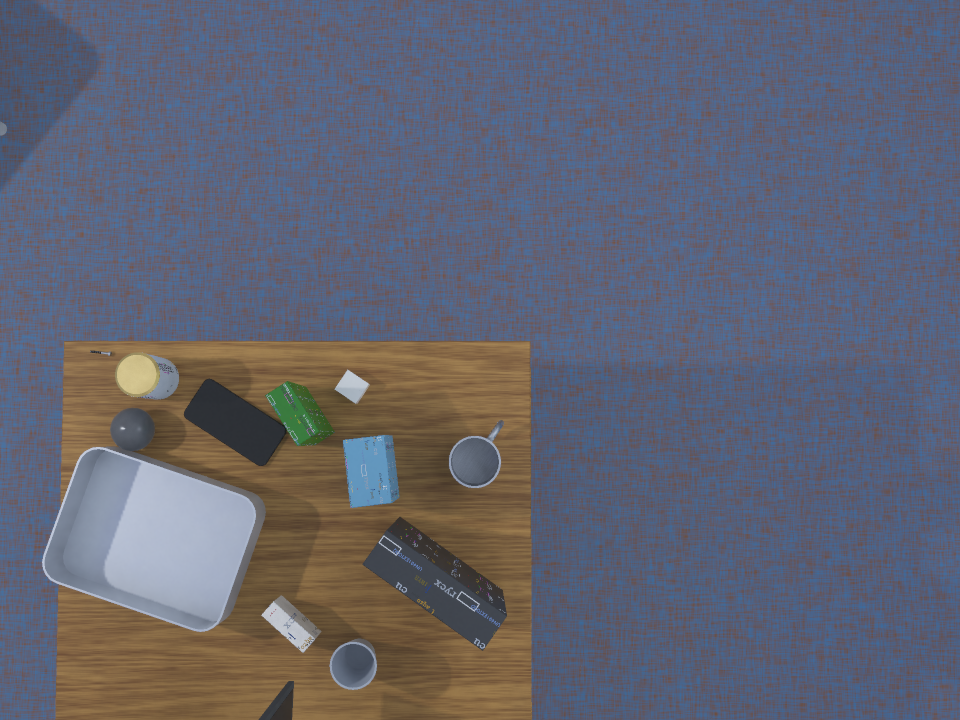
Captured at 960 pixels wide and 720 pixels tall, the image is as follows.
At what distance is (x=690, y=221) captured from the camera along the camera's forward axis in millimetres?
2576

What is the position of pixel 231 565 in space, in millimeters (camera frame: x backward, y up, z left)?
(-1840, -319, 386)

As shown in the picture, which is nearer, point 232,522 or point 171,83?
point 232,522

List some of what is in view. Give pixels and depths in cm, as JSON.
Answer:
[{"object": "box", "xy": [438, 582], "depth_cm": 156.9}, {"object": "ball", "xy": [132, 429], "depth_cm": 179.1}]

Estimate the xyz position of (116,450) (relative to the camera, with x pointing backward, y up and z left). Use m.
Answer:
(-1.790, -0.137, 0.550)

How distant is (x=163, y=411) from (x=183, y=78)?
1.026m

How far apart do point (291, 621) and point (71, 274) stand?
1.156 metres

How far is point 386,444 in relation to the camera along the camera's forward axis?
1713 millimetres

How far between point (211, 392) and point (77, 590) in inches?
13.95

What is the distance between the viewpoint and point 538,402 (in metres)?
2.549

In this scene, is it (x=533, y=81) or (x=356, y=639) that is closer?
(x=356, y=639)

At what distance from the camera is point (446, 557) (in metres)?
1.741

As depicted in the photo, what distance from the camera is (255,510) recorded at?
176.8cm

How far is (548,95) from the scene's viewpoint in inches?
102.13

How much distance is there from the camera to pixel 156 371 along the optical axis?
1.741 metres

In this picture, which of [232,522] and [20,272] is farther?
[20,272]

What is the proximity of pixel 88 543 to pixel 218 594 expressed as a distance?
0.715 ft

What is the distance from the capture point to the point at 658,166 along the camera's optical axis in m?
2.584
